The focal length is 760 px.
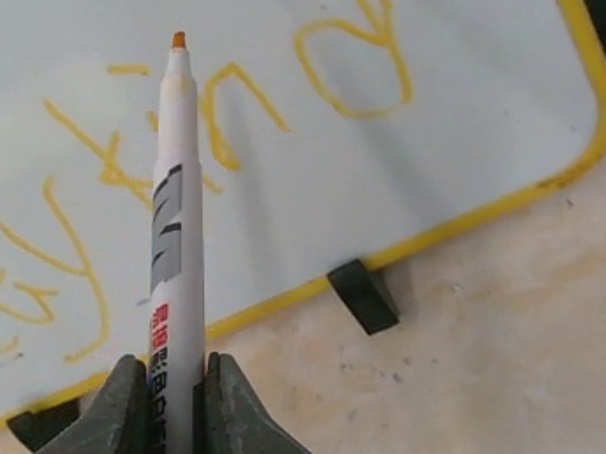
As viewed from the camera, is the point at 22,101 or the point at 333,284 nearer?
the point at 22,101

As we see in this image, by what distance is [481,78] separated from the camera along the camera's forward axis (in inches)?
9.39

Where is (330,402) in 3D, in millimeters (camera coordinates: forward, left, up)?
(301, -10, -69)

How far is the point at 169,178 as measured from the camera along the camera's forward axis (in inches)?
6.07

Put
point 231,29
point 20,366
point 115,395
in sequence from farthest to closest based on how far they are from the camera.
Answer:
1. point 20,366
2. point 231,29
3. point 115,395

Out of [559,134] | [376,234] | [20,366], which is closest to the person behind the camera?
[559,134]

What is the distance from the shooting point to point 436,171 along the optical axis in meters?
0.256

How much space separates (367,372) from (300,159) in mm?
94

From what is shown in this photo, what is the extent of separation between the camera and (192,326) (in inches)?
5.49

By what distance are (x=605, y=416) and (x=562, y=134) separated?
0.315ft

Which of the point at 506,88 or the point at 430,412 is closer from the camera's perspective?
the point at 506,88

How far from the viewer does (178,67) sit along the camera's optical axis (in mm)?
171

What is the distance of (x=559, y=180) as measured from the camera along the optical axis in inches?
10.13

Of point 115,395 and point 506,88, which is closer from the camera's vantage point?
point 115,395

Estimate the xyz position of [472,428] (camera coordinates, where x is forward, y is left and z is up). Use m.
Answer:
(0.280, -0.060, -0.073)

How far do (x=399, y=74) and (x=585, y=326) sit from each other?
11.2 centimetres

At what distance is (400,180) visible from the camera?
0.847 ft

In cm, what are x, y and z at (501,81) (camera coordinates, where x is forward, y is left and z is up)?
(24.0, -5.8, 4.3)

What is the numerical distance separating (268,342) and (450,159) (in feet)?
0.367

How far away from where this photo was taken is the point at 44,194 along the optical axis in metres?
0.260

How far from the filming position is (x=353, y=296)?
27.6cm

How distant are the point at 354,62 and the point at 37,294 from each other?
149 millimetres

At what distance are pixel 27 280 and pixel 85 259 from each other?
2.7cm
